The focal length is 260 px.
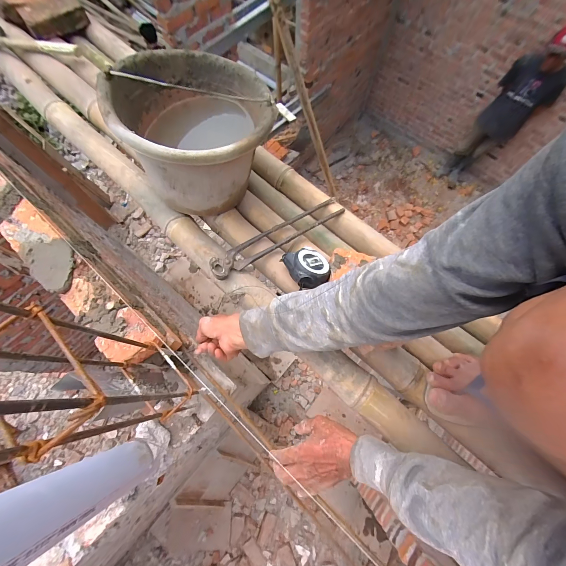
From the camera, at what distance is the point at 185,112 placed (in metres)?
0.582

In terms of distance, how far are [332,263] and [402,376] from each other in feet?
0.764

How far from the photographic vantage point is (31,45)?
2.411 feet

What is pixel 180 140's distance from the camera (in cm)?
63.0

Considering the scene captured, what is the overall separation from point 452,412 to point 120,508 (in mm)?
623

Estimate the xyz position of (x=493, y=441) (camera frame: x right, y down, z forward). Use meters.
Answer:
(0.346, 0.260, 0.432)

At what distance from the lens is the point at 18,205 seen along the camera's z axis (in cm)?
55.6

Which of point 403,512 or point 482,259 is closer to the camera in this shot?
point 482,259

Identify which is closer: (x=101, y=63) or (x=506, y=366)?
(x=506, y=366)

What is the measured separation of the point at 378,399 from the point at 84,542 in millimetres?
595

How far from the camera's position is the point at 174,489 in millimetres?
1917

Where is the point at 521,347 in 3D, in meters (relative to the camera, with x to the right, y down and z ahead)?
(0.134, 0.036, 0.147)

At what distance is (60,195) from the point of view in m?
1.487

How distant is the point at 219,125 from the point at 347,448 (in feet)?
2.291

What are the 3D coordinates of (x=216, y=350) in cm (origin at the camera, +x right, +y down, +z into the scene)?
(-13.1, 13.2, 51.8)

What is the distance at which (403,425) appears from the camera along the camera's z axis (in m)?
0.427

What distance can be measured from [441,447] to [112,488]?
50.7cm

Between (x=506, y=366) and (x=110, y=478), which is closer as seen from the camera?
(x=506, y=366)

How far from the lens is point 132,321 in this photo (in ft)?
1.531

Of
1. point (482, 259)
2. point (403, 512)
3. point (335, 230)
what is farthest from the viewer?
point (335, 230)

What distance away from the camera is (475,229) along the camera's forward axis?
0.756ft

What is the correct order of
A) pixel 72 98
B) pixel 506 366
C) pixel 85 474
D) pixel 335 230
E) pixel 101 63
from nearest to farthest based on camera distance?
1. pixel 506 366
2. pixel 85 474
3. pixel 335 230
4. pixel 72 98
5. pixel 101 63

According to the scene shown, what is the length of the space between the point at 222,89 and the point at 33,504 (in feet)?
2.397
